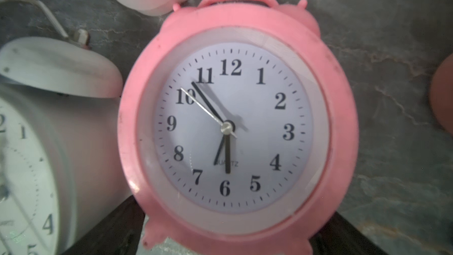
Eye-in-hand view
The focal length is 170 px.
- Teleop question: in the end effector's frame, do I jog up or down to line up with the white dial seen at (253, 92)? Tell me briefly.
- Move up.
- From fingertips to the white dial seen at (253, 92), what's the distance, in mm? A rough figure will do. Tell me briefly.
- About 60 millimetres from the white dial seen at (253, 92).
